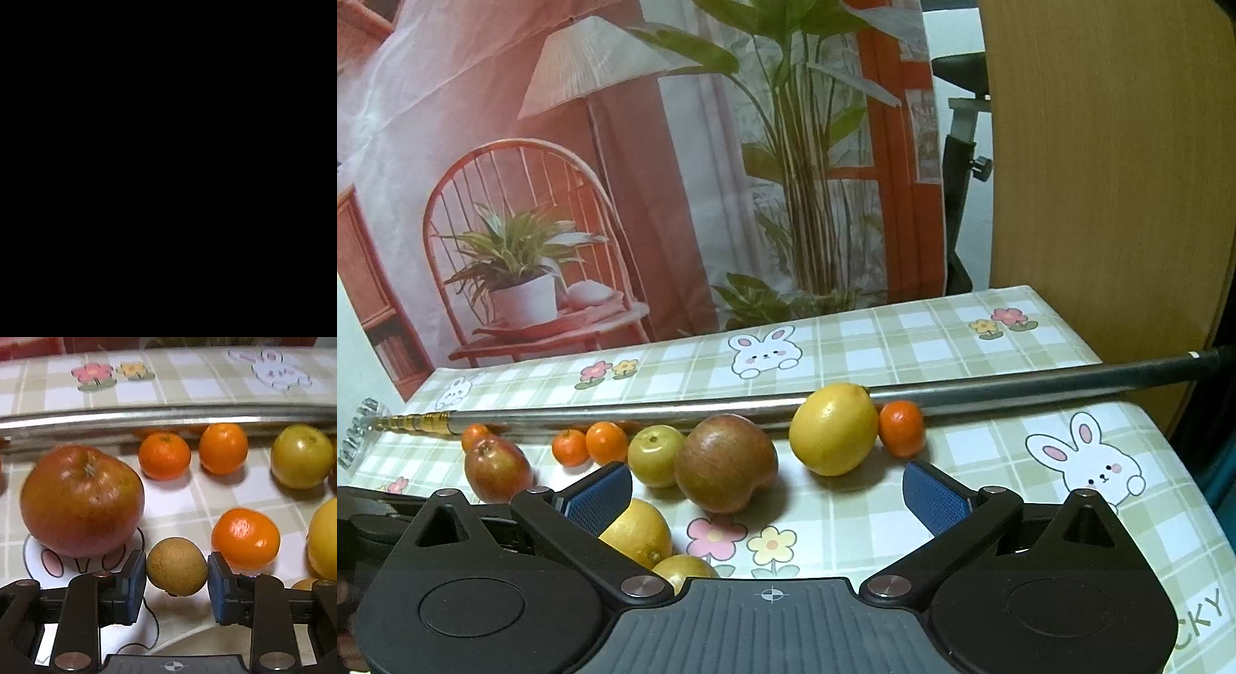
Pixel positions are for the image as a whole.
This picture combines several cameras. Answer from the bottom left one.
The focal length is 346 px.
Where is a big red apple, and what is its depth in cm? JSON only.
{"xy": [82, 506], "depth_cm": 15.4}
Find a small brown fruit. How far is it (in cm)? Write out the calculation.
Location: (176, 565)
Opposite edges: (154, 545), (199, 590)
Span in pixels = sqrt((199 - 154)**2 + (590 - 545)**2) = 64 px
True span ~ 2.5 cm
Distance = focal length * true span / span in pixels = 346 * 2.5 / 64 = 13.5 cm
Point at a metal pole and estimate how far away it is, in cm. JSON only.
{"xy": [98, 424], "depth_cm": 22.6}
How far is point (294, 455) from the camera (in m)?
0.218
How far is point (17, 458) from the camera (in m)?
0.225
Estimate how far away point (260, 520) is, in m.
0.180
